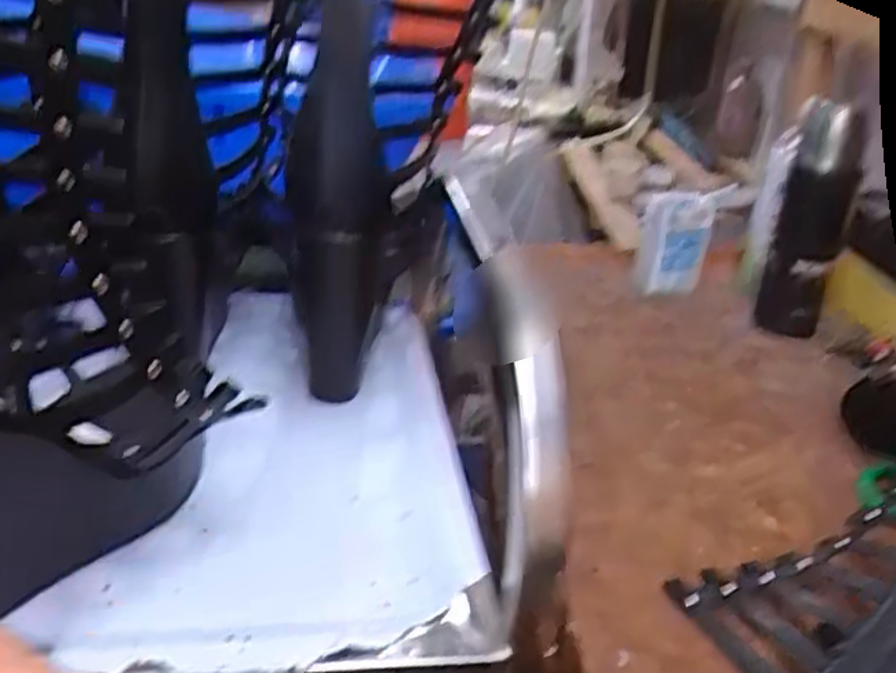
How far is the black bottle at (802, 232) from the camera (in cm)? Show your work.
Edges: (843, 103), (783, 335)
Actual span ≈ 23.9 cm
Span in pixels = √((843 - 783)² + (335 - 103)²) = 240 px
Focal length ≈ 880 px
Depth = focal length · actual span / span in pixels = 880 · 23.9 / 240 = 87.6 cm
